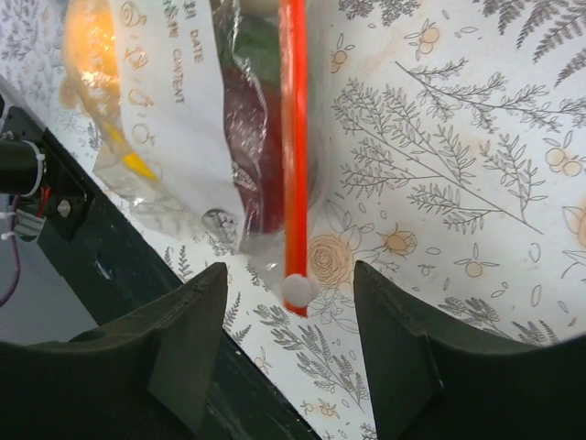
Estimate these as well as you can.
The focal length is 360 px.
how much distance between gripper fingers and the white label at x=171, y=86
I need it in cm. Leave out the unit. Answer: 10.9
